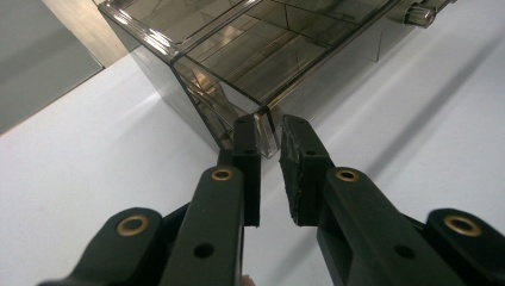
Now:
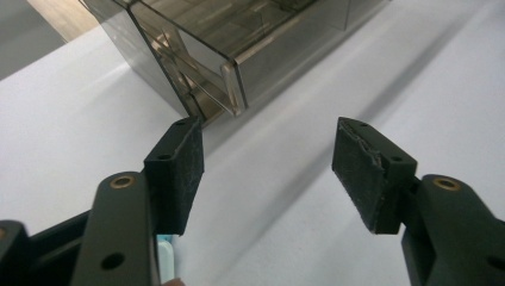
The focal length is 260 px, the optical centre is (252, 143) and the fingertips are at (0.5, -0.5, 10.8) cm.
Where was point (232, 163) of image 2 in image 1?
[269, 204]
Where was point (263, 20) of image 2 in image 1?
[299, 58]
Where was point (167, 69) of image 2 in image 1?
[204, 113]
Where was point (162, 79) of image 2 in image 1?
[196, 118]
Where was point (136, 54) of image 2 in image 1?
[165, 84]
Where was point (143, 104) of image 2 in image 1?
[175, 136]
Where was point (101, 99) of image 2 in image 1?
[135, 130]
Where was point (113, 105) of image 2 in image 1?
[146, 137]
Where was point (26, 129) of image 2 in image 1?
[65, 160]
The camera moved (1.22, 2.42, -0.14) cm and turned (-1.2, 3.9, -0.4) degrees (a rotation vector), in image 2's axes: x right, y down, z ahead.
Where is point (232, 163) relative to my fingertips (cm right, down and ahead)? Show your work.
Match in image 1: (269, 204)
Lens distortion: small
With the camera's turn undone = (269, 204) rotated by (1.2, -3.9, 0.4) degrees = (251, 198)
Shift in y = 198 − 163 = 35 px
Pixels from centre = 198 − 143 = 55 px
Depth = (focal length × move down − pixels from centre × move ahead) ÷ shift = (260 × 2.42 − 55 × (-0.14)) ÷ 35 = (629.2 − (-7.7)) ÷ 35 = 636.9 ÷ 35 = 18.2 cm
Right of the camera = (x − centre x) × depth ÷ focal length = (232 − 252) × 18.2 ÷ 260 = -1.4 cm
Down from the camera = (y − centre y) × depth ÷ focal length = (163 − 143) × 18.2 ÷ 260 = 1.4 cm
Offset = (right, down, depth) − fingertips = (-1.4, 1.4, 18.2) − (0.5, -0.5, 10.8) = (-1.9, 1.9, 7.4) cm
Between the fingers? no
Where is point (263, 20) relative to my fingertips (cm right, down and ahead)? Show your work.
Match in image 1: (299, 58)
Lens distortion: small
With the camera's turn undone = (299, 58) rotated by (1.2, -3.9, 0.4) degrees = (282, 53)
Shift in y = 53 − 20 = 33 px
Pixels from centre = 53 − 143 = -90 px
Depth = (focal length × move down − pixels from centre × move ahead) ÷ shift = (260 × 2.42 − (-90) × (-0.14)) ÷ 33 = (629.2 − 12.6) ÷ 33 = 616.6 ÷ 33 = 18.7 cm
Right of the camera = (x − centre x) × depth ÷ focal length = (263 − 252) × 18.7 ÷ 260 = 0.8 cm
Down from the camera = (y − centre y) × depth ÷ focal length = (20 − 143) × 18.7 ÷ 260 = -8.8 cm
Offset = (right, down, depth) − fingertips = (0.8, -8.8, 18.7) − (0.5, -0.5, 10.8) = (0.3, -8.3, 7.9) cm
Between the fingers? no
